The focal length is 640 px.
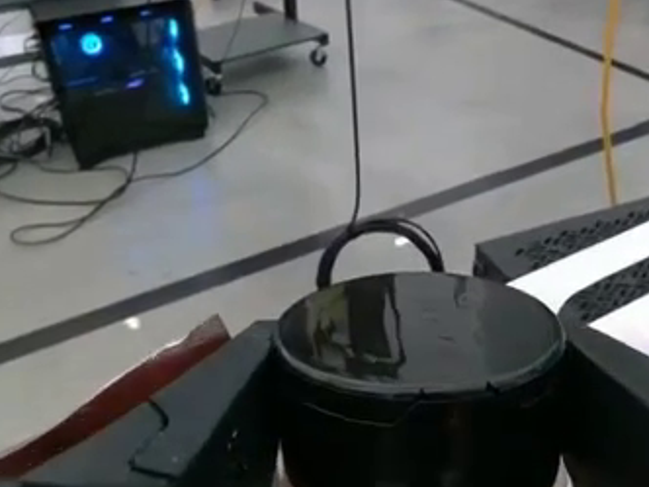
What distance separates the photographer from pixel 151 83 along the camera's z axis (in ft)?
6.853

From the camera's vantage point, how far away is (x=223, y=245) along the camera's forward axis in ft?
5.656

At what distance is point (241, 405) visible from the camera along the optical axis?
0.258ft

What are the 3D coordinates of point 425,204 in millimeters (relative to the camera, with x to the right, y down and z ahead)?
(295, -115, 1836)

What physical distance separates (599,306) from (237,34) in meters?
2.610

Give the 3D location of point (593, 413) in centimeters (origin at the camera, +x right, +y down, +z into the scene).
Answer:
(3.7, 2.3, 8.5)

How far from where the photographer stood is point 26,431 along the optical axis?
1.271 meters

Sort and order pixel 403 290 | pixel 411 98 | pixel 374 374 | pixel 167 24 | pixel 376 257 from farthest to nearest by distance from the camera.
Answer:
pixel 411 98 → pixel 167 24 → pixel 376 257 → pixel 403 290 → pixel 374 374

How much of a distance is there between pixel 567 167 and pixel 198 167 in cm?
118.2

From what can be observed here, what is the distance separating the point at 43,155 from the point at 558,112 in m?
1.808

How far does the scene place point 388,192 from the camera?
1.894 meters

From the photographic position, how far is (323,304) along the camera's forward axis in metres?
0.104

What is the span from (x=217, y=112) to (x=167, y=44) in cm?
38.0

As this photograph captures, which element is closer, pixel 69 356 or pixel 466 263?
pixel 69 356

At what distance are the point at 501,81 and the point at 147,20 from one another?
1358 millimetres

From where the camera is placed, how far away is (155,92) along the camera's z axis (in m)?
2.105

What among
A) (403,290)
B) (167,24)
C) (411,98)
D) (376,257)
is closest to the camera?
(403,290)

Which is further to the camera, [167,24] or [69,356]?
[167,24]

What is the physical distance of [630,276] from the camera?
0.197 meters

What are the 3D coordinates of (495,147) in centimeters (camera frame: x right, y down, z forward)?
(56.7, -31.8, 206.9)

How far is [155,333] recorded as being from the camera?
1.476 meters

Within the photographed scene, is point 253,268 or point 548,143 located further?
point 548,143

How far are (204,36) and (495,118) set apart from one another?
124.1cm
